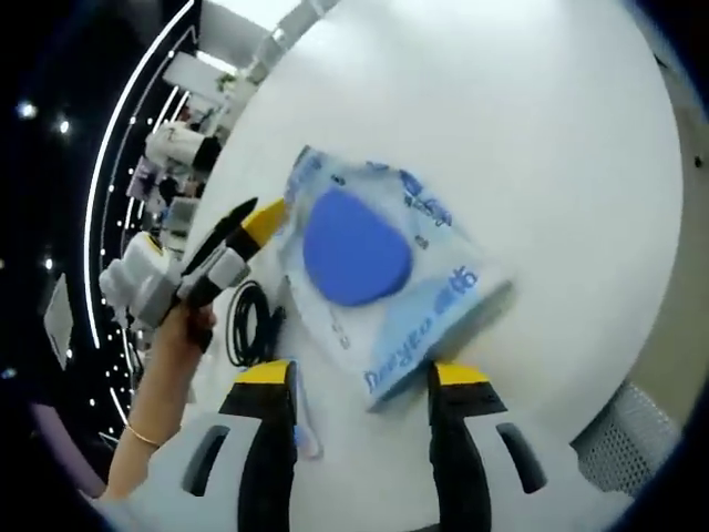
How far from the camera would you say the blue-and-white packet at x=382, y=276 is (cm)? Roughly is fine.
14 centimeters
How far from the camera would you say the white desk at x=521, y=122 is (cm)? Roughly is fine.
10 centimeters
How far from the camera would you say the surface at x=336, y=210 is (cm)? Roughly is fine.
18 centimeters
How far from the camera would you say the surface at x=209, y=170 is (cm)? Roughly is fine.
202 centimeters
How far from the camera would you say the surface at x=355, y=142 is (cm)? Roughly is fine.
20 centimeters
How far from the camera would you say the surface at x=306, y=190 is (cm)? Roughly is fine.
21 centimeters
